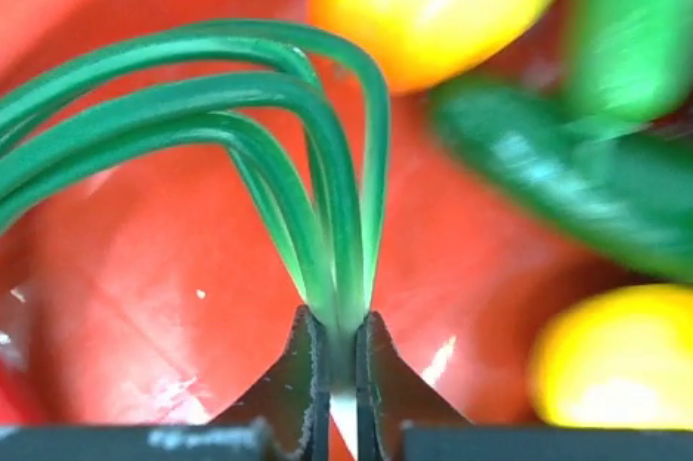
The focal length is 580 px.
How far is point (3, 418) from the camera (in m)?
0.168
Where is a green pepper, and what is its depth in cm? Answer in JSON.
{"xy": [676, 212], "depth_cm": 18.3}
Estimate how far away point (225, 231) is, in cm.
21.1
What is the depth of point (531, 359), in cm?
23.1
